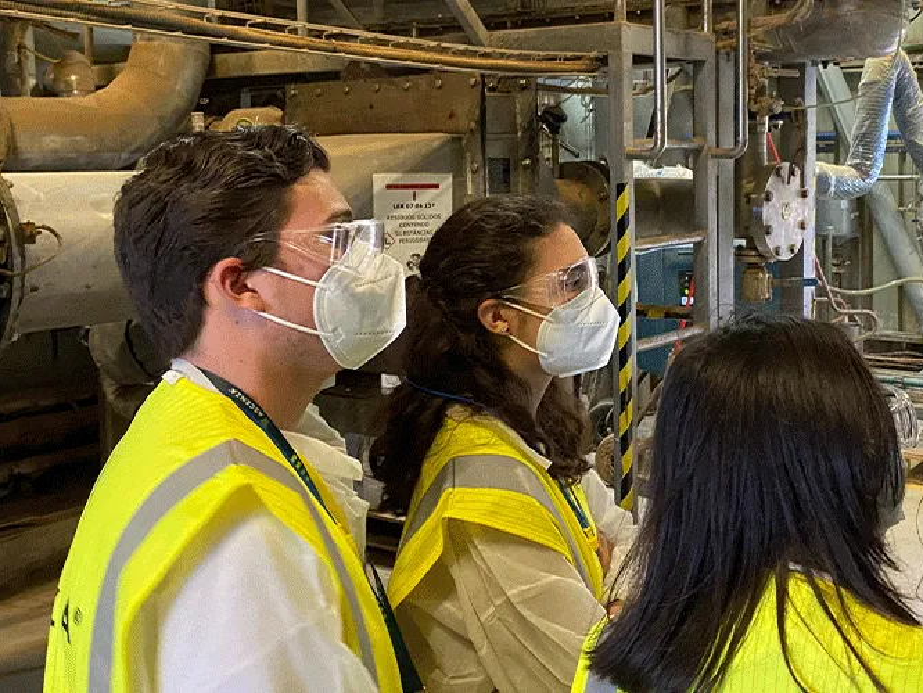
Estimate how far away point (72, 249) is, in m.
2.455
